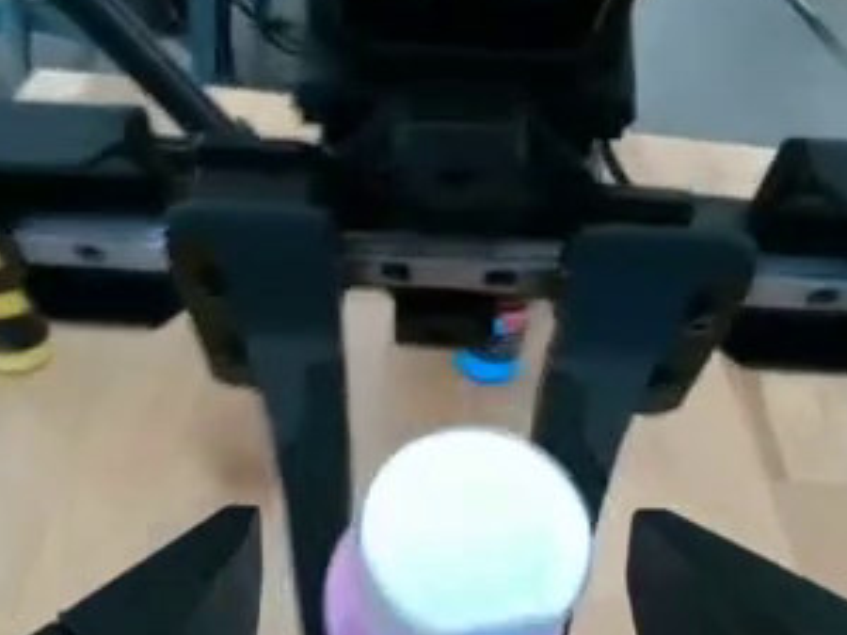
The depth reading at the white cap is 0.105 m.
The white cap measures 0.027 m across.
